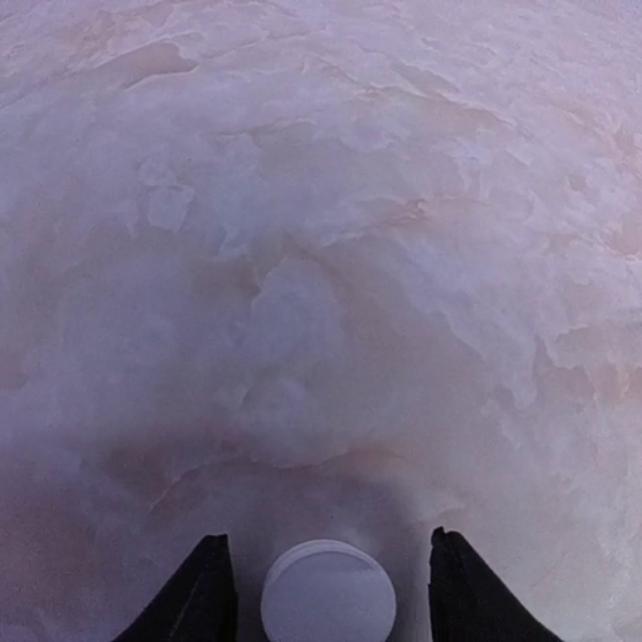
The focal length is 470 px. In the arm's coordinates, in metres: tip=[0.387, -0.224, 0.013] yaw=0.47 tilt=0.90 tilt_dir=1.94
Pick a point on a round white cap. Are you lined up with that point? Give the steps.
Round white cap: pixel (328, 591)
Going straight down, the gripper lands at: (330, 555)
Gap right in the picture ≈ -0.002 m
Gap up in the picture ≈ -0.008 m
Picture right, in the arm's axes = (cos(yaw), sin(yaw)) = (cos(0.47), sin(0.47)) = (0.892, 0.453)
Picture up, in the arm's axes = (-sin(yaw), cos(yaw)) = (-0.453, 0.892)
Move = gap right · picture right + gap up · picture up = -0.002 · (0.892, 0.453) + (-0.008) · (-0.453, 0.892) = (0.002, -0.008) m
Goal = tip + move = (0.387, -0.224) + (0.002, -0.008) = (0.389, -0.232) m
Length of the move = √(0.002² + (-0.008)²) = 0.008 m
Lined up (within 0.02 m)? 0.008 < 0.02, so yes
